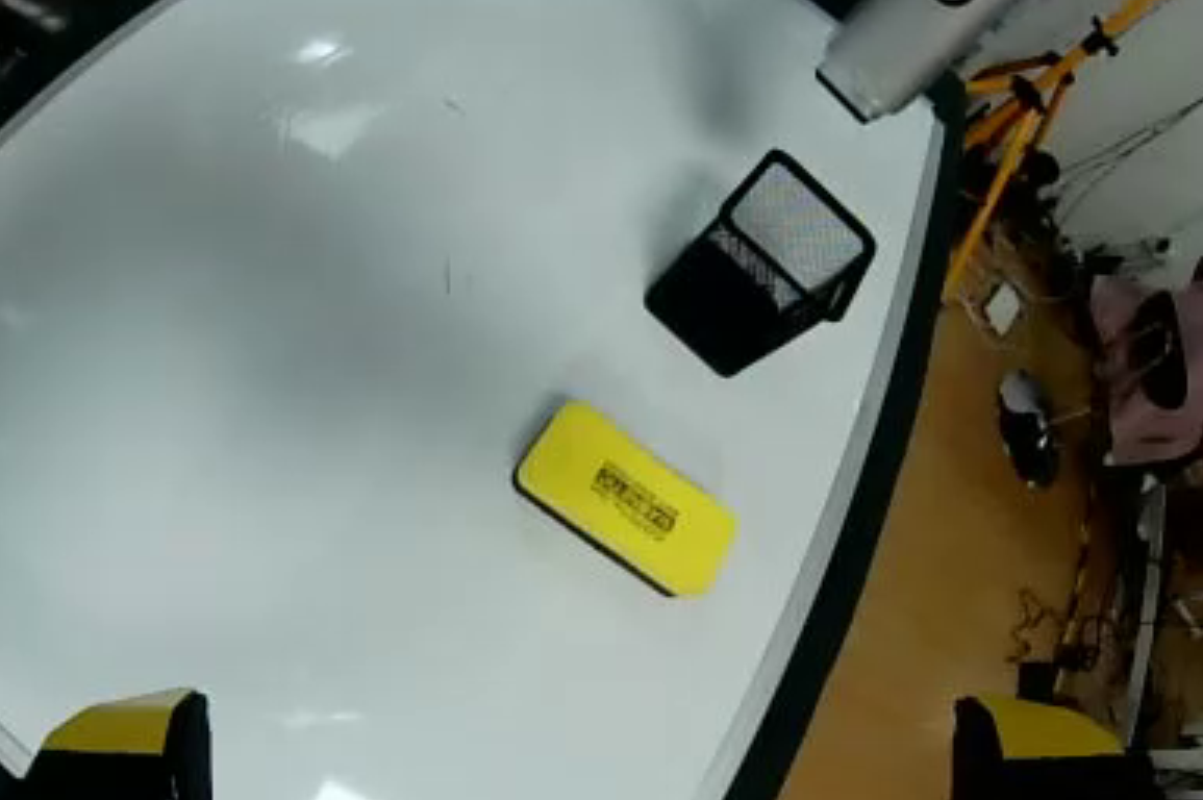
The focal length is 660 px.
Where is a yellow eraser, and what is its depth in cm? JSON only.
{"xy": [582, 470], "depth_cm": 31.0}
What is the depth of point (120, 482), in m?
0.255
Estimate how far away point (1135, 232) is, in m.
1.917
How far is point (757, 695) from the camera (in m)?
0.334
